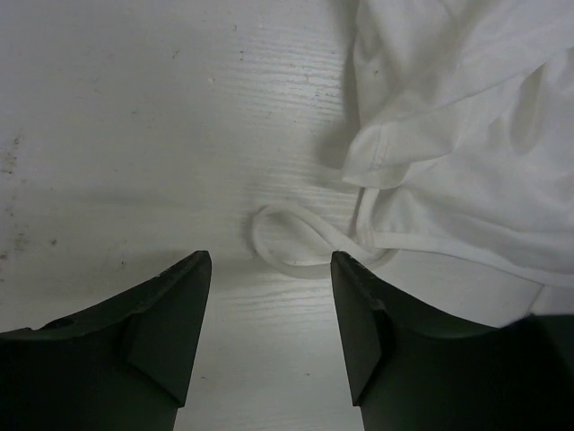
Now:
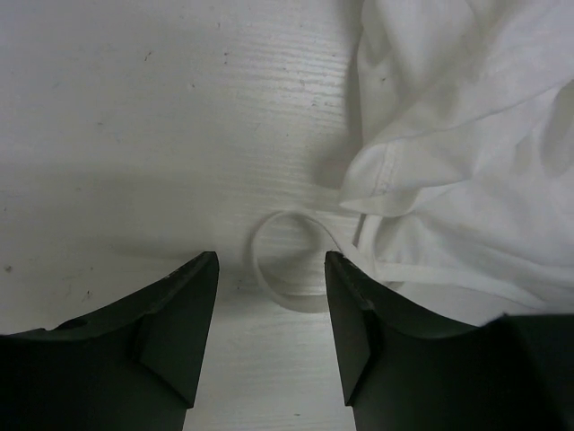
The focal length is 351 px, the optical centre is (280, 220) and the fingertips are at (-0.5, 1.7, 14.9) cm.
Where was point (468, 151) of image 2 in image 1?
[450, 129]
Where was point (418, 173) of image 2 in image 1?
[408, 150]
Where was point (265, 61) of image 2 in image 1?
[275, 58]
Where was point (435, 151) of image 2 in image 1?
[422, 130]
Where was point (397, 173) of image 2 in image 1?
[391, 150]
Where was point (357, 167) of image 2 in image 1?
[357, 145]
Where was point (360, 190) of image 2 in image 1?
[360, 166]
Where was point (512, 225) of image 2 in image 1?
[489, 195]
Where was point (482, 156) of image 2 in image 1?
[461, 133]
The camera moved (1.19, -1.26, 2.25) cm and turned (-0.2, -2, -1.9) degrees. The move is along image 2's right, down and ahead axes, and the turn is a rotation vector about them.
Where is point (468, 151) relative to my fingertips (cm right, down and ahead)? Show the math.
In image 1: (450, 129)
Lens distortion: small
With the camera's turn undone = (450, 129) rotated by (0.2, 2, 1.9) degrees = (469, 132)
Disparity in y = 132 − 151 = -19 px
Pixels from centre = 132 − 220 = -88 px
Depth = (focal length × move down − pixels from centre × move ahead) / disparity = (351 × (-1.26) − (-88) × 2.25) / (-19) = (-442.26 − (-198)) / (-19) = -244.26 / (-19) = 12.9 cm
Right of the camera = (x − centre x) × depth / focal length = (468 − 280) × 12.9 / 351 = 6.9 cm
Down from the camera = (y − centre y) × depth / focal length = (151 − 220) × 12.9 / 351 = -2.5 cm
From the fingertips = (right, down, depth) − fingertips = (6.9, -2.5, 12.9) − (-0.5, 1.7, 14.9) = (7.4, -4.2, -2.0) cm
Between the fingers? no
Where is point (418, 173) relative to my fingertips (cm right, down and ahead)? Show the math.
In image 1: (408, 150)
Lens distortion: small
With the camera's turn undone = (408, 150) rotated by (0.2, 2, 1.9) degrees = (424, 152)
Disparity in y = 152 − 173 = -21 px
Pixels from centre = 152 − 220 = -68 px
Depth = (focal length × move down − pixels from centre × move ahead) / disparity = (351 × (-1.26) − (-68) × 2.25) / (-21) = (-442.26 − (-153)) / (-21) = -289.26 / (-21) = 13.8 cm
Right of the camera = (x − centre x) × depth / focal length = (418 − 280) × 13.8 / 351 = 5.4 cm
Down from the camera = (y − centre y) × depth / focal length = (173 − 220) × 13.8 / 351 = -1.8 cm
From the fingertips = (right, down, depth) − fingertips = (5.4, -1.8, 13.8) − (-0.5, 1.7, 14.9) = (5.9, -3.5, -1.1) cm
Between the fingers? no
